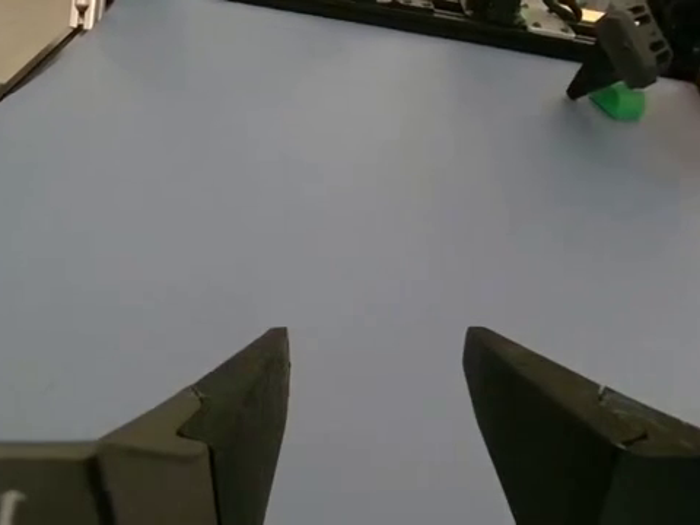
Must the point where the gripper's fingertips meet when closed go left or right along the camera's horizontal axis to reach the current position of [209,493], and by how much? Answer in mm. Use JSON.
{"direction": "left", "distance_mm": 23}

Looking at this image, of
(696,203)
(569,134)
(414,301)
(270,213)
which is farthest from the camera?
(569,134)

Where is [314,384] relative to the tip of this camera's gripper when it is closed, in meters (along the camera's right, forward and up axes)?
(-0.021, 0.088, -0.033)

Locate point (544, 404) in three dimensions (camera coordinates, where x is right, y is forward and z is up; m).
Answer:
(0.030, 0.073, -0.022)

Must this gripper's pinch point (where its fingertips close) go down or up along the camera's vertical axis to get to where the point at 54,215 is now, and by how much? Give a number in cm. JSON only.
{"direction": "up", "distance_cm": 4.4}

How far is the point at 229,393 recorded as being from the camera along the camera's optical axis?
70mm

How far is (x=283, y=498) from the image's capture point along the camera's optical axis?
0.543 feet

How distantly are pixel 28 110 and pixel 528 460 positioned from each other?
348mm

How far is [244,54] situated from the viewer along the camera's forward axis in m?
0.39

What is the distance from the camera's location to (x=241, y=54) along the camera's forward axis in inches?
15.35

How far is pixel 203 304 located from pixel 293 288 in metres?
0.04

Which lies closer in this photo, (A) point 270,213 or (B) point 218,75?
(A) point 270,213

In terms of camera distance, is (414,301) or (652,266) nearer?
(414,301)

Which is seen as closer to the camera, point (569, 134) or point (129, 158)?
point (129, 158)

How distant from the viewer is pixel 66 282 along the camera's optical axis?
0.21 metres

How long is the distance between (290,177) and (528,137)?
7.68 inches

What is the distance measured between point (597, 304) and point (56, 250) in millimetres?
279

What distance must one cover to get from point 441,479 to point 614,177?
272 millimetres

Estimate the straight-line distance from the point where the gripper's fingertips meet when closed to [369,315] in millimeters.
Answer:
118

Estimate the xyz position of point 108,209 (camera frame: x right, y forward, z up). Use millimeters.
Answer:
(-130, 246, 29)

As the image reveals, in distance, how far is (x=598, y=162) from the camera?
0.36 m

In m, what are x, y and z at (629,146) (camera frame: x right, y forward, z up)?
(0.222, 0.381, 0.092)

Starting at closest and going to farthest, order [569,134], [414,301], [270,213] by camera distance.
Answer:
[414,301], [270,213], [569,134]

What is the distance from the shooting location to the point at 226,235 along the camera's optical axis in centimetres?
24.7

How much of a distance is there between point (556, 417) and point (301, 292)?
16.8cm

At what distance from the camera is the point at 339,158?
31.0 centimetres

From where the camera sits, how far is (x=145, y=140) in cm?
29.1
